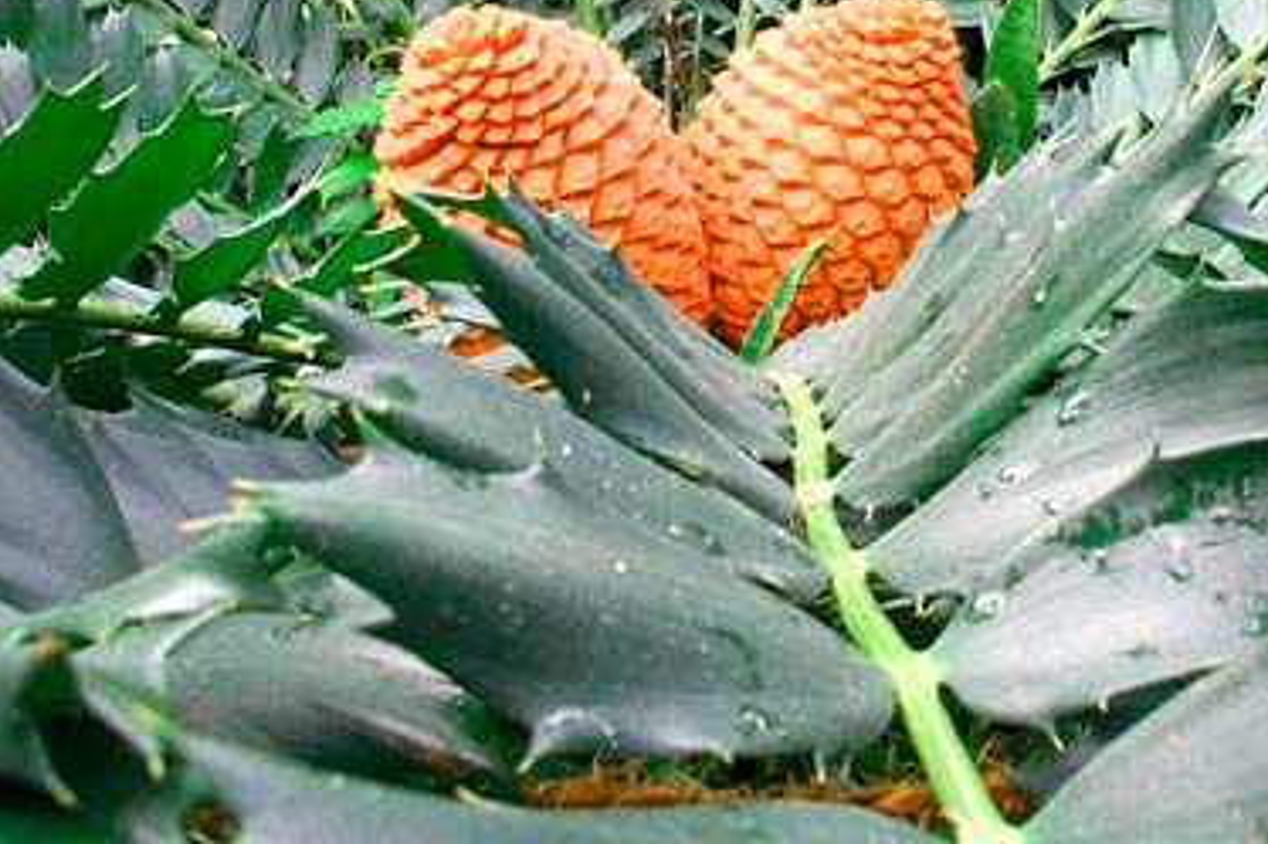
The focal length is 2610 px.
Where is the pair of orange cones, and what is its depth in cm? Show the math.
Location: (727, 167)
Opposite edges: (388, 120), (971, 167)
Size in pixels = √((971 - 388)² + (167 - 120)²) = 585 px
Real size ≈ 44.2 cm
Depth = focal length × real size / size in pixels = 2610 × 44.2 / 585 = 197.2 cm
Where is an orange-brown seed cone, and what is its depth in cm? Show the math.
Location: (828, 154)
Opposite edges: (720, 330), (927, 1)
Size in pixels = √((927 - 720)² + (330 - 1)²) = 389 px
Real size ≈ 29.5 cm
Depth = focal length × real size / size in pixels = 2610 × 29.5 / 389 = 197.9 cm
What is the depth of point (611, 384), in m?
1.348
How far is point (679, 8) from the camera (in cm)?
266.0
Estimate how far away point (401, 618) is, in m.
1.071
